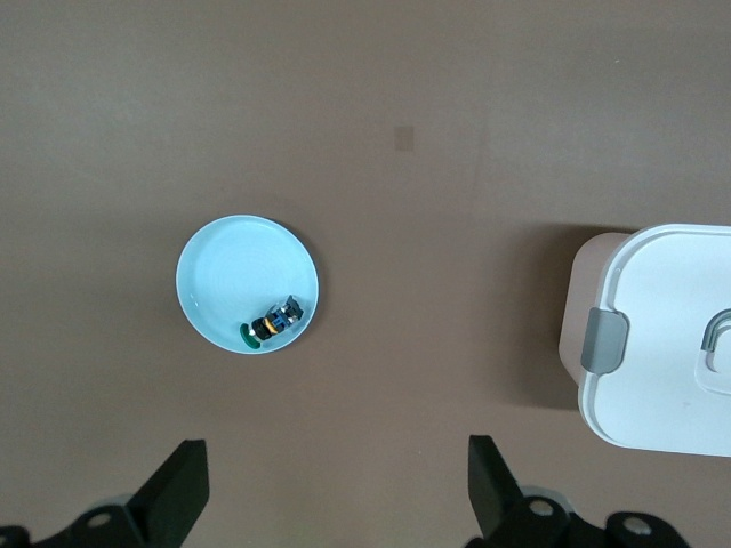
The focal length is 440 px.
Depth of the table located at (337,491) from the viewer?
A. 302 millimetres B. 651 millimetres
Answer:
B. 651 millimetres
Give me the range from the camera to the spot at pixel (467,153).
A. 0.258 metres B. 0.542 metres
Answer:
B. 0.542 metres
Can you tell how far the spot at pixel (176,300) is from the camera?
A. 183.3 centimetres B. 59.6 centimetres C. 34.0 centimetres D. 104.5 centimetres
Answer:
B. 59.6 centimetres
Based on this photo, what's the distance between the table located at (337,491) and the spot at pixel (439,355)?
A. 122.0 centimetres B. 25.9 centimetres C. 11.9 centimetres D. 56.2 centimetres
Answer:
B. 25.9 centimetres
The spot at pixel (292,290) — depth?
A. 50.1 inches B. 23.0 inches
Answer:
B. 23.0 inches
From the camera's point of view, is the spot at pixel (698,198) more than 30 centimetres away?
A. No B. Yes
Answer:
B. Yes
